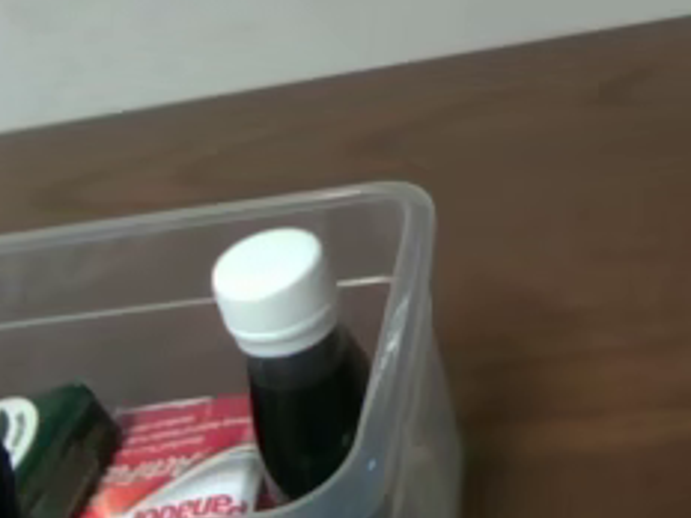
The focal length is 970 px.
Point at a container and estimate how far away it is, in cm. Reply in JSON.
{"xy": [31, 311], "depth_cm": 32.6}
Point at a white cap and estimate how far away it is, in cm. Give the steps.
Position in the image: (275, 290)
Edge pixels: (255, 237), (297, 352)
Size in the image = √((297 - 255)² + (352 - 237)²) = 122 px
Physical size ≈ 3.1 cm
Depth = focal length · physical size / size in the image = 970 · 3.1 / 122 = 24.6 cm
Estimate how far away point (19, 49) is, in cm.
62.4
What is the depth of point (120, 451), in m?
0.309
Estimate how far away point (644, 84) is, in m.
0.534
